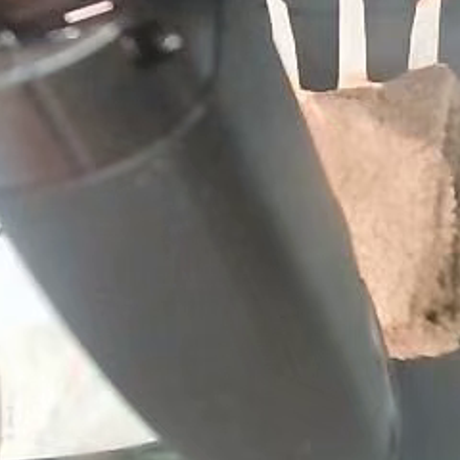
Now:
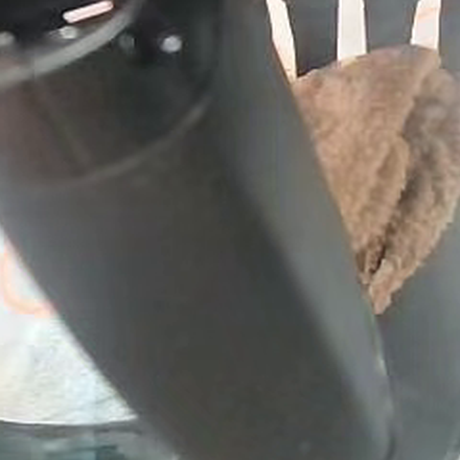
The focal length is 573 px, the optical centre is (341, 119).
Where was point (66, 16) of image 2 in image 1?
on the gripper
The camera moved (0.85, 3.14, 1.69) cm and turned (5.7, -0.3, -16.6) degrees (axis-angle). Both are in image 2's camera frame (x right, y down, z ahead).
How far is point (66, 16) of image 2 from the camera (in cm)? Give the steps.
In image 1: it moves with the camera, so can't triangulate
Estimated depth ≈ 5.2 cm
